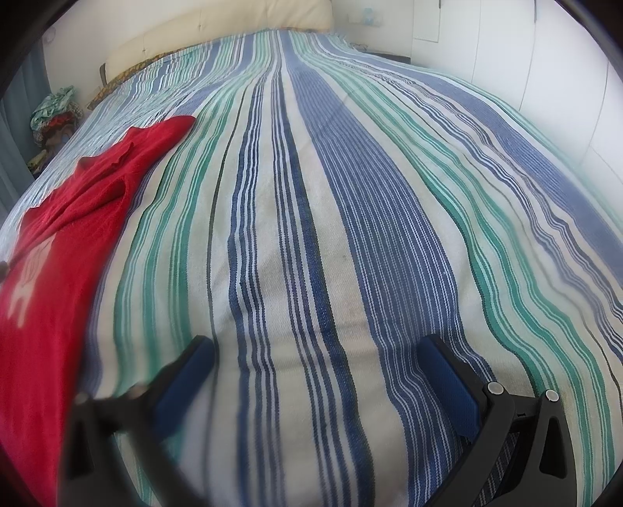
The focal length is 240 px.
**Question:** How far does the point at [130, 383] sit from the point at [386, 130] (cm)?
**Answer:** Just about 25.9 cm.

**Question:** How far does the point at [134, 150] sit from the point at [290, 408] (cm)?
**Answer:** Just about 30.2 cm.

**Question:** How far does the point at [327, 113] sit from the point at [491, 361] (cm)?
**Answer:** Just about 24.8 cm.

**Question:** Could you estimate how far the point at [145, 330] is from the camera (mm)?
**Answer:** 95 mm.

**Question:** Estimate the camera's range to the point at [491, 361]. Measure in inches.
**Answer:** It's roughly 3.2 in from the lens.

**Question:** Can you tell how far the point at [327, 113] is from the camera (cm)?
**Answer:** I'd say 20.9 cm.

